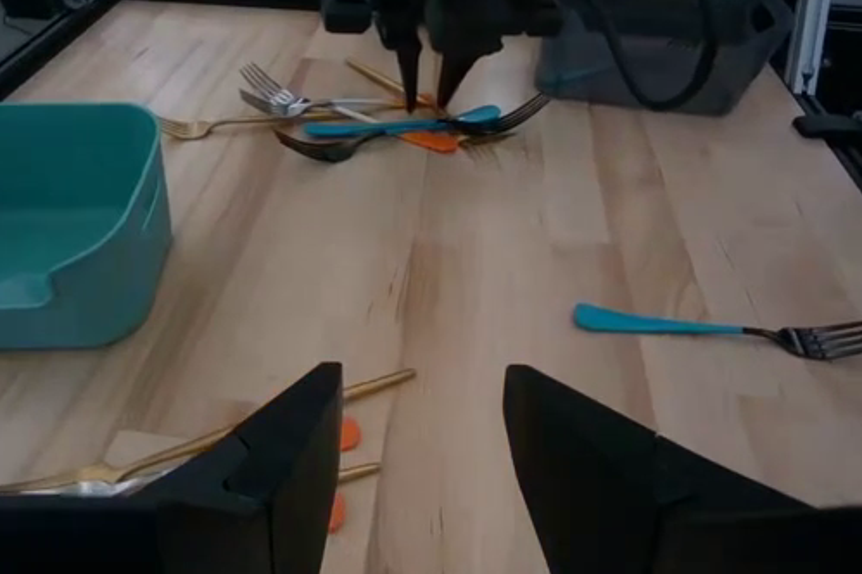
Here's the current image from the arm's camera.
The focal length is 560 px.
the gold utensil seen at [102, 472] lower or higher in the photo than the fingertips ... lower
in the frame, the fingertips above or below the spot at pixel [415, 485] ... above
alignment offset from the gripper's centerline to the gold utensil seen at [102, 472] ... left: 14.3 centimetres, down: 11.4 centimetres
